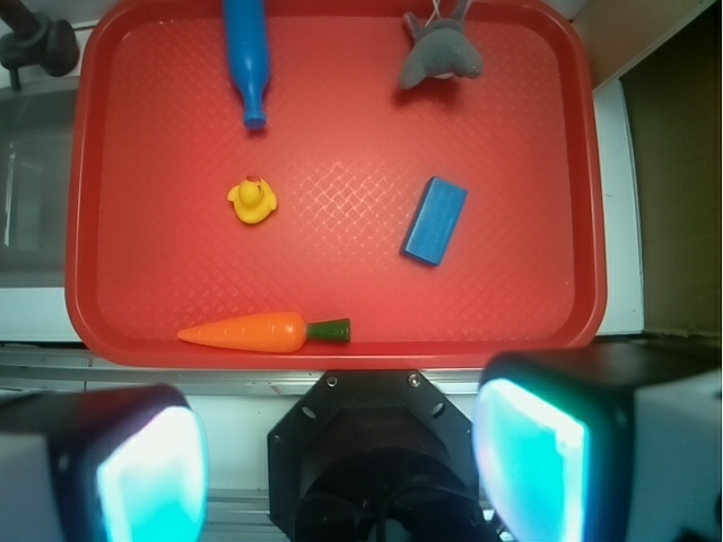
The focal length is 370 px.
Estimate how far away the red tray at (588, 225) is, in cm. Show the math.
True size: about 41.1 cm
Edge pixels: (70, 185), (600, 185)
Size in the image = 600 - 70 = 530 px
Depth = focal length * true size / size in the image = 370 * 41.1 / 530 = 28.7 cm
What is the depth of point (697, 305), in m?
0.257
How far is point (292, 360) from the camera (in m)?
0.272
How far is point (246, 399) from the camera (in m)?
0.282
